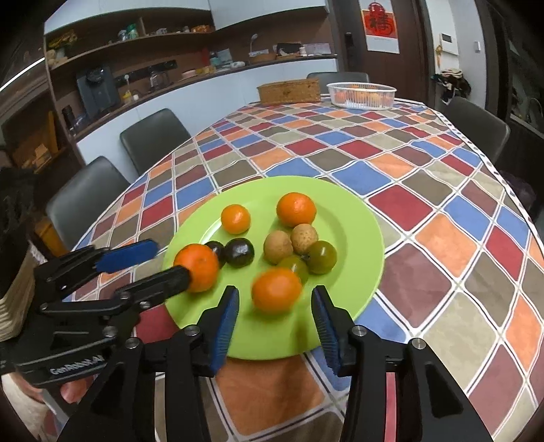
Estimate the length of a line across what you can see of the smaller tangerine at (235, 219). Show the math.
Actual span ≈ 3.2 cm
Edges: (221, 219), (250, 219)
Span in pixels = 250 - 221 = 29 px
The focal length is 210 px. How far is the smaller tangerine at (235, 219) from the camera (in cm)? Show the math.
Depth = focal length · actual span / span in pixels = 210 · 3.2 / 29 = 23.2 cm
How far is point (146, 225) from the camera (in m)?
0.295
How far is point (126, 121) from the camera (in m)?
0.753
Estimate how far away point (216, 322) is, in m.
0.083
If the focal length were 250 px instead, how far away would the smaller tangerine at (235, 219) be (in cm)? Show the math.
Depth = focal length · actual span / span in pixels = 250 · 3.2 / 29 = 27.6 cm
